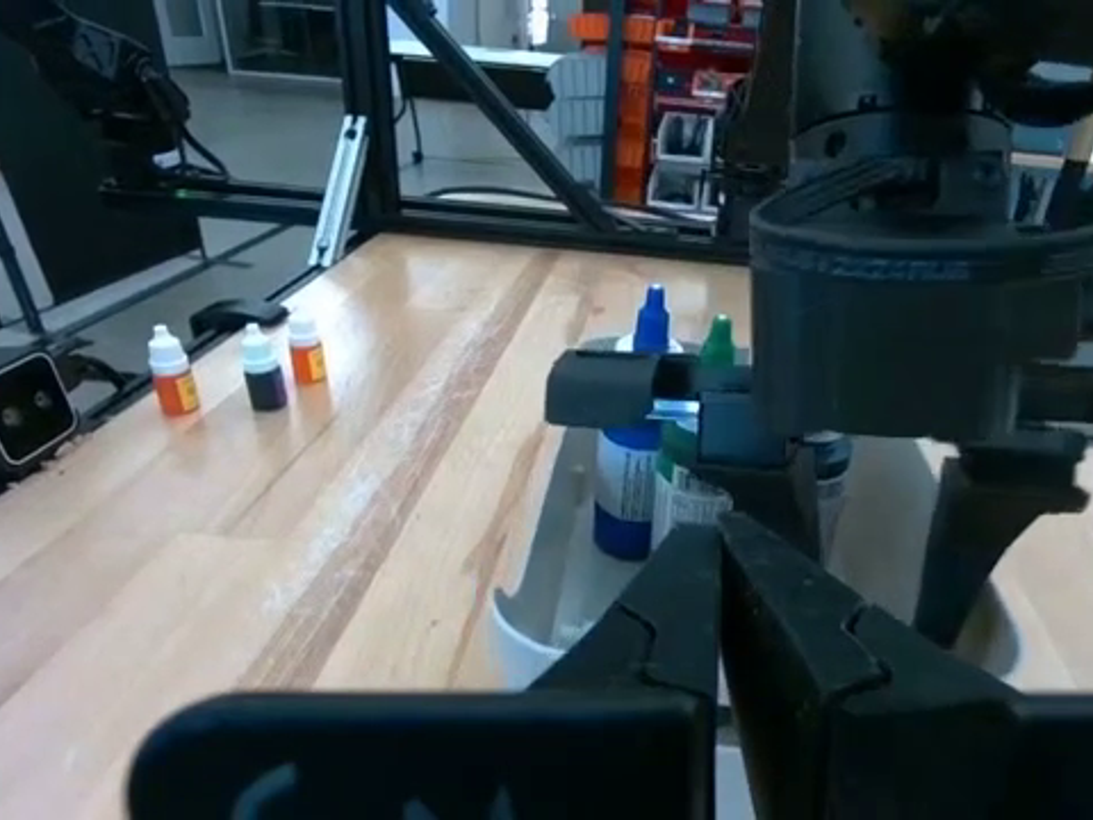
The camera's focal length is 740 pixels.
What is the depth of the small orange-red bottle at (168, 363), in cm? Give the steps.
Physical span ≈ 4.8 cm
Endpoints: (158, 327), (182, 413)
Apparent span = √((182 - 158)² + (413 - 327)²) = 89 px
Distance = focal length · physical span / apparent span = 740 · 4.8 / 89 = 39.9 cm
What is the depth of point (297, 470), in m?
0.368
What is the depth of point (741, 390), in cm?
20.7
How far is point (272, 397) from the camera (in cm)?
41.4
